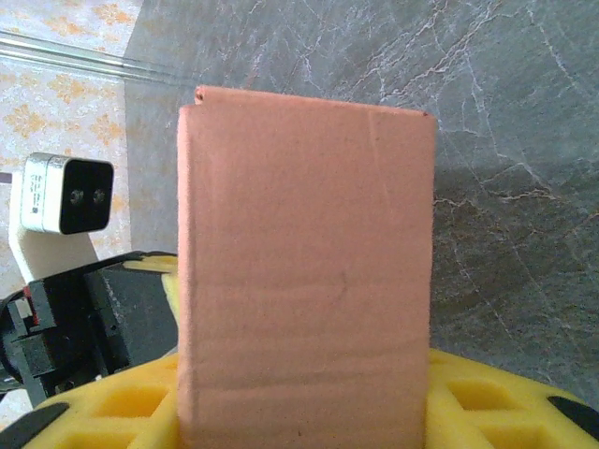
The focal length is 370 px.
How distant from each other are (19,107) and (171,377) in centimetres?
75.1

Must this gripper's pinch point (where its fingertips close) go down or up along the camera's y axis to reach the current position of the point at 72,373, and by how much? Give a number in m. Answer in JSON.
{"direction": "down", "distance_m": 0.041}

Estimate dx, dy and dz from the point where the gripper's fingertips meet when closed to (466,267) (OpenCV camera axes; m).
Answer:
(0.058, -0.019, 0.036)

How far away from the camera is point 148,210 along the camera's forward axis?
0.55 metres

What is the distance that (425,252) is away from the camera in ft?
0.21

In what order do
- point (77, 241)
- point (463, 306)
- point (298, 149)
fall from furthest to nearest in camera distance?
point (77, 241)
point (463, 306)
point (298, 149)

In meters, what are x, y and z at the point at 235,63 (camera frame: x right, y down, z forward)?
(-0.053, -0.123, 0.282)

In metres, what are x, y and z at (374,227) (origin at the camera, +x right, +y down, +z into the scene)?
(0.012, 0.001, 0.062)

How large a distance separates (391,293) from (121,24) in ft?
2.30

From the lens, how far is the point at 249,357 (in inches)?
2.36

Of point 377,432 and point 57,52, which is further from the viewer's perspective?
point 57,52

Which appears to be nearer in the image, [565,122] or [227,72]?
[565,122]

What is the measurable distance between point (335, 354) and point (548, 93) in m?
0.10

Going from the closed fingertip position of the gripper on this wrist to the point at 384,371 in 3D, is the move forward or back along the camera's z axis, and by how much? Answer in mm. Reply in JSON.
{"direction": "back", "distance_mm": 31}

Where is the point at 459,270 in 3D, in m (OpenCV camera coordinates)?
(0.056, 0.018, 0.132)

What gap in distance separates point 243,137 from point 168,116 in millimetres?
426

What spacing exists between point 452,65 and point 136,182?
0.59m

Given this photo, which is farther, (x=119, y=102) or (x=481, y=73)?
(x=119, y=102)

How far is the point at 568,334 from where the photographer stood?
10.4 cm

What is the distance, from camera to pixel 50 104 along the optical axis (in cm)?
64.6

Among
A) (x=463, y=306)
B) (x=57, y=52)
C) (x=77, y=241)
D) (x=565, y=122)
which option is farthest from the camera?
(x=57, y=52)

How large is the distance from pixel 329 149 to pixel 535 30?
9.4 centimetres

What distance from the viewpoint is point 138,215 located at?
0.60 metres

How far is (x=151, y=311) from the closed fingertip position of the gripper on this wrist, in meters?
0.11

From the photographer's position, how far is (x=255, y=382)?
0.197 ft

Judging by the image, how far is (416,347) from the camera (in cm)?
6.3

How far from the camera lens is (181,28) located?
39.0cm
